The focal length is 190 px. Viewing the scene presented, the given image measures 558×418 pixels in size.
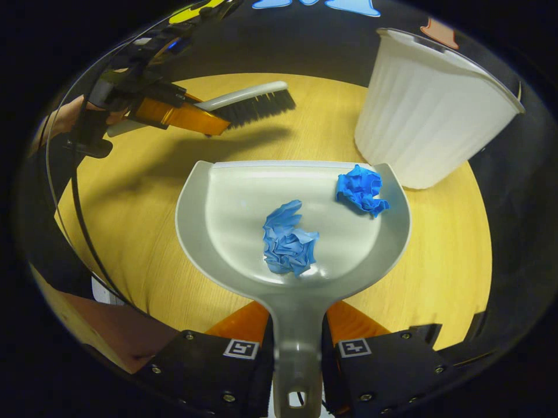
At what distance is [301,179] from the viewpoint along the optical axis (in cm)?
18.2

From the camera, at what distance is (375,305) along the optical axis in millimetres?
174

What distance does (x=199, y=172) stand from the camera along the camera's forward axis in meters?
0.180

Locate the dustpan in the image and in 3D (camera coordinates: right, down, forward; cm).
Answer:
(237,215), at (-4.0, 0.7, 17.7)

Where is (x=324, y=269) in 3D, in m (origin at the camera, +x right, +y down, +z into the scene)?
(0.039, 0.059, 0.148)

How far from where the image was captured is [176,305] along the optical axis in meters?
0.180

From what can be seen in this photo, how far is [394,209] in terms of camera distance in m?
0.147

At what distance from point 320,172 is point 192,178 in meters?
0.129

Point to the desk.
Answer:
(126, 204)

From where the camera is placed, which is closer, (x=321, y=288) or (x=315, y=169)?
(x=321, y=288)

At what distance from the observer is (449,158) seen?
0.468 ft

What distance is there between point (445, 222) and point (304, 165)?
258 mm

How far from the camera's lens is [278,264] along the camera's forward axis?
15.1 cm

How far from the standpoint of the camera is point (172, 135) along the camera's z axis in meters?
0.312

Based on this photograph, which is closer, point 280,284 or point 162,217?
point 280,284

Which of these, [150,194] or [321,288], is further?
[150,194]

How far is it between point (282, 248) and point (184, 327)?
0.183 meters

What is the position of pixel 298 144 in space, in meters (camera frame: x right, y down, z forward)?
(0.030, -0.120, 0.284)

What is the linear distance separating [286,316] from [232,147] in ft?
0.917
